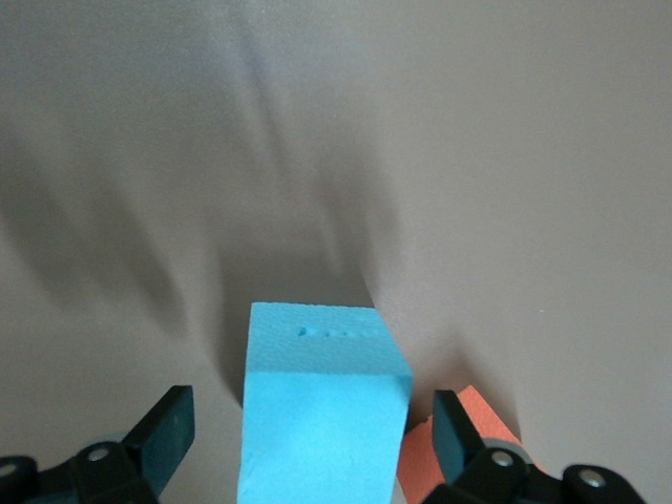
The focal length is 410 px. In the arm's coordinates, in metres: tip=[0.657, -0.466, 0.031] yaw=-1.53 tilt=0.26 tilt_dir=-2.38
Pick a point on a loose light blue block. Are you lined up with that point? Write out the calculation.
Loose light blue block: pixel (322, 404)
Spot straight below the gripper: (313, 410)
Error right in the picture ~ 0.001 m
Error up in the picture ~ 0.018 m
Picture right, in the arm's axes = (cos(yaw), sin(yaw)) = (cos(-1.53), sin(-1.53)) = (0.041, -0.999)
Picture up, in the arm's axes = (-sin(yaw), cos(yaw)) = (0.999, 0.041)
Move = error right * picture right + error up * picture up = 0.001 * (0.041, -0.999) + 0.018 * (0.999, 0.041) = (0.018, 0.000) m
Target = tip + move = (0.657, -0.466) + (0.018, 0.000) = (0.675, -0.466) m
Distance to move = sqrt(0.018**2 + 0.000**2) = 0.018 m
Lined up (within 0.02 m)? 0.018 < 0.02, so yes
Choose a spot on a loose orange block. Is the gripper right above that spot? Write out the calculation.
Loose orange block: pixel (419, 462)
Spot straight below the gripper: (313, 410)
Error right in the picture ~ 0.053 m
Error up in the picture ~ -0.051 m
Picture right, in the arm's axes = (cos(yaw), sin(yaw)) = (cos(-1.53), sin(-1.53)) = (0.041, -0.999)
Picture up, in the arm's axes = (-sin(yaw), cos(yaw)) = (0.999, 0.041)
Move = error right * picture right + error up * picture up = 0.053 * (0.041, -0.999) + (-0.051) * (0.999, 0.041) = (-0.049, -0.055) m
Target = tip + move = (0.657, -0.466) + (-0.049, -0.055) = (0.608, -0.521) m
Distance to move = sqrt((-0.049)**2 + (-0.055)**2) = 0.074 m
Lined up (within 0.02 m)? 0.074 >= 0.02, so no
